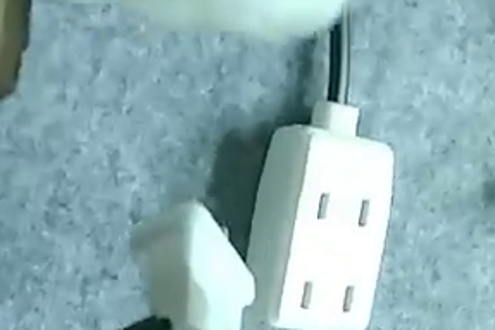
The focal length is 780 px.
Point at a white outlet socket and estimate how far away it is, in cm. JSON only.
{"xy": [319, 227], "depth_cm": 17.9}
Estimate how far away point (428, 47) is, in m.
0.195
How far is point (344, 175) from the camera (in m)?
0.181
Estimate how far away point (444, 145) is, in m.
0.196
